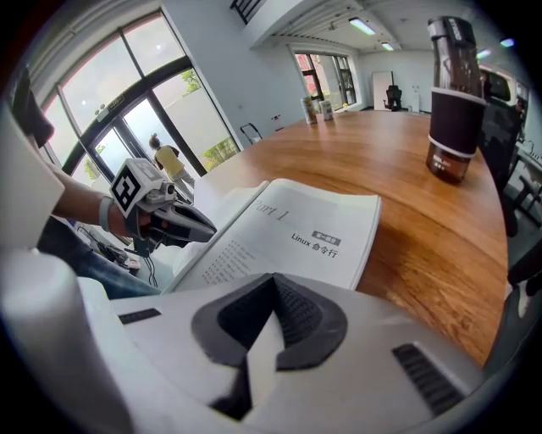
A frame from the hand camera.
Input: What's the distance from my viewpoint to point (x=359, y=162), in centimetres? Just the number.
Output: 23.5
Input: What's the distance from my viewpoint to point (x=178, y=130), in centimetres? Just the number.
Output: 189.6
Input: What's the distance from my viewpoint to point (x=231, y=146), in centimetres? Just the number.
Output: 264.0
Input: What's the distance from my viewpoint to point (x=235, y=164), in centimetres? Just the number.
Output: 57.1
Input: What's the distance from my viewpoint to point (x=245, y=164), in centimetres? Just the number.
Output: 50.5
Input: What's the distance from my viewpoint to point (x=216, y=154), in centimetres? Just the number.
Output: 254.1
